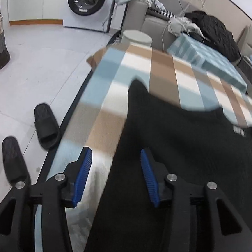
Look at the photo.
What's the depth to the black knit garment at x=198, y=149? Round it. -> 20 centimeters
What's the depth to the point at x=21, y=95? Round it. -> 78 centimeters
What's the depth to the point at x=61, y=32? Round it. -> 142 centimeters
